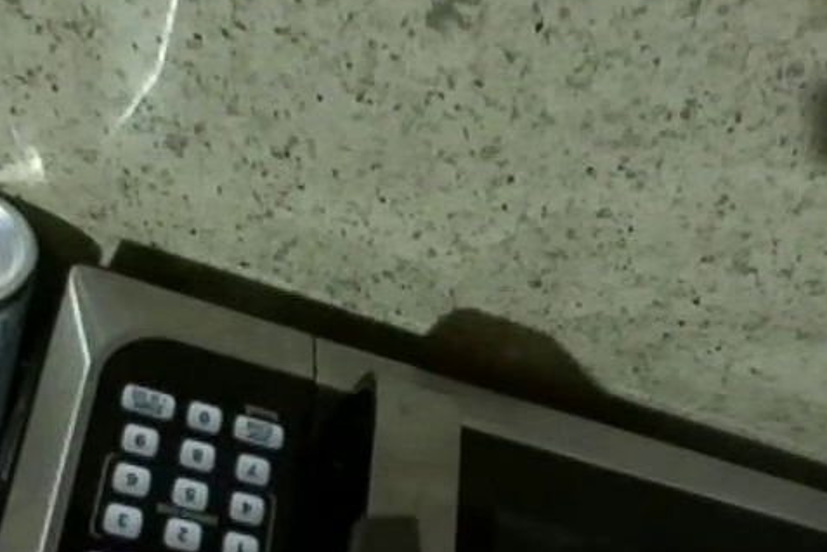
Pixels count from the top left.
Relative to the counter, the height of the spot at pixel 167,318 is 4 centimetres.
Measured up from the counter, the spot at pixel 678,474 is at 4 centimetres.
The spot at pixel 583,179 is 0 centimetres above the counter.
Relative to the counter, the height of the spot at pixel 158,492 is 11 centimetres.
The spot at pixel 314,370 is 4 centimetres above the counter.
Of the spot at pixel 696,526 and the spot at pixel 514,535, the spot at pixel 514,535 is higher.
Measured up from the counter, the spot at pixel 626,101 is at 0 centimetres.
